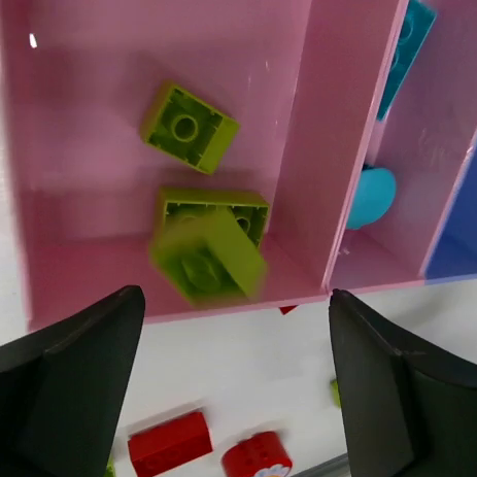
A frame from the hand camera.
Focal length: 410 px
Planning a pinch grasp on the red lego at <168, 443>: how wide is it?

3.9 cm

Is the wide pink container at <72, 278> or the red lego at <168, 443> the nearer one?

the wide pink container

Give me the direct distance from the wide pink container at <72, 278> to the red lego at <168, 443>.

18.2 cm

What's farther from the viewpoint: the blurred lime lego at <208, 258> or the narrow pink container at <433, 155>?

the narrow pink container

